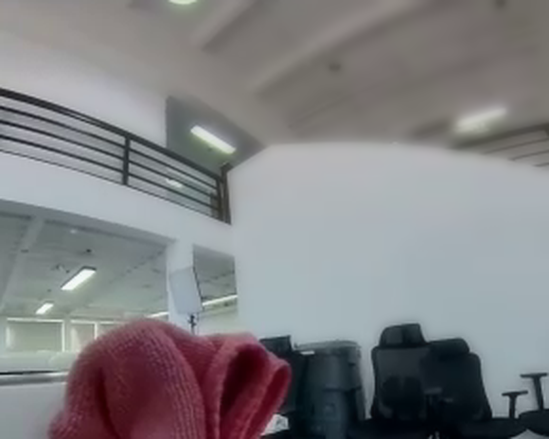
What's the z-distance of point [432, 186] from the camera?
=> 9.5 feet
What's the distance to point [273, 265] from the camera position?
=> 11.6 feet
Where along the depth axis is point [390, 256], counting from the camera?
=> 9.4 feet
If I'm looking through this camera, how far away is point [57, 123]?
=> 8.6 feet
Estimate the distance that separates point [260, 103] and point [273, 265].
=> 14.5 feet
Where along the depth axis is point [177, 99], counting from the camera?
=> 15.8 feet
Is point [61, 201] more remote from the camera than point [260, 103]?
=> no
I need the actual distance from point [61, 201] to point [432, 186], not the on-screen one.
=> 11.3 feet
